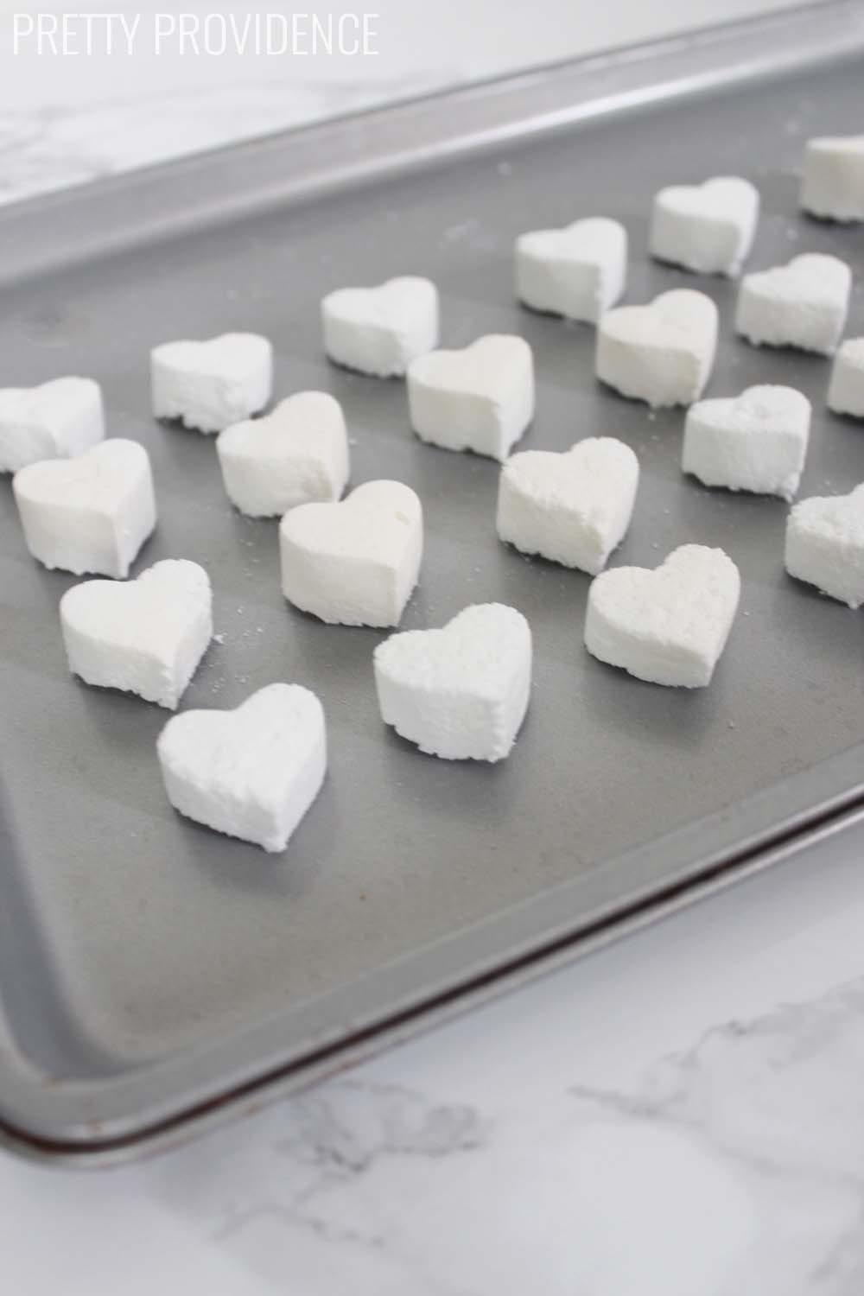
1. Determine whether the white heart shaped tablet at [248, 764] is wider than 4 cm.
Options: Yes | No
No
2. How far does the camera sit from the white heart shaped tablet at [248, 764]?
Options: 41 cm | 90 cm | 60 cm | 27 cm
41 cm
